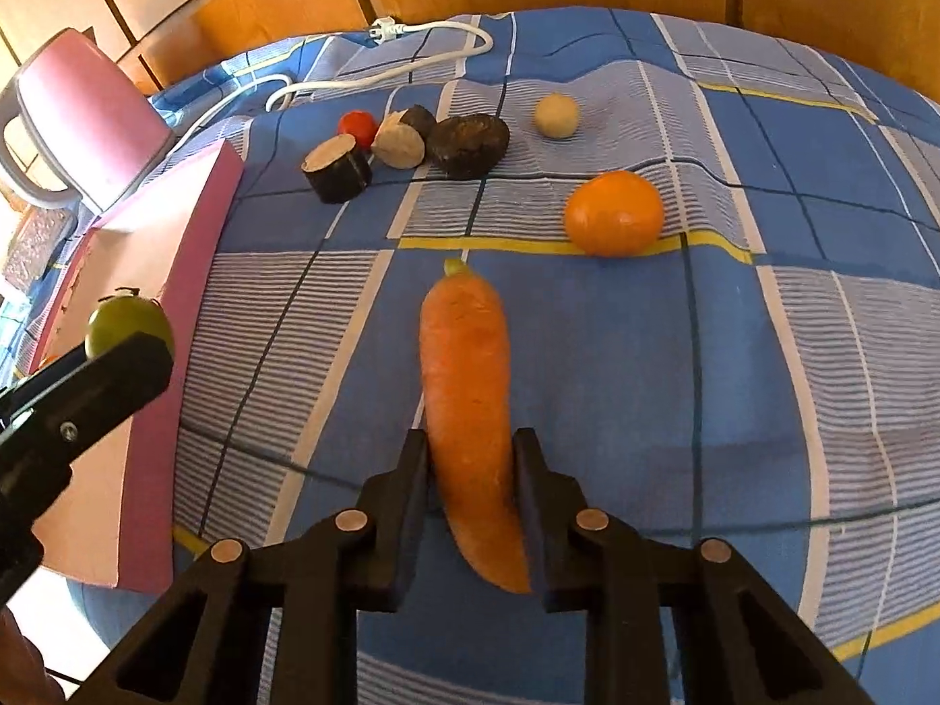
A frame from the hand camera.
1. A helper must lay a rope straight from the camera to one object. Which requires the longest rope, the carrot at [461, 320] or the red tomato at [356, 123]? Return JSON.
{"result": "the red tomato"}
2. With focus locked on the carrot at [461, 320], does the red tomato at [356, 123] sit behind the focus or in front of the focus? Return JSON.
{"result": "behind the focus"}
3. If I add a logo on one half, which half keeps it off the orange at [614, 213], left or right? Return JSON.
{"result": "left"}
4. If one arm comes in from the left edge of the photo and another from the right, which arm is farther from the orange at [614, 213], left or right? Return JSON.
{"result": "left"}
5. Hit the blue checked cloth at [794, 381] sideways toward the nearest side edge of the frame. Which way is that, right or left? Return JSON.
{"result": "right"}
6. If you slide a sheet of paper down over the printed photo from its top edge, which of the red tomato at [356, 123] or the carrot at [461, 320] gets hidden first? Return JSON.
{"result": "the red tomato"}
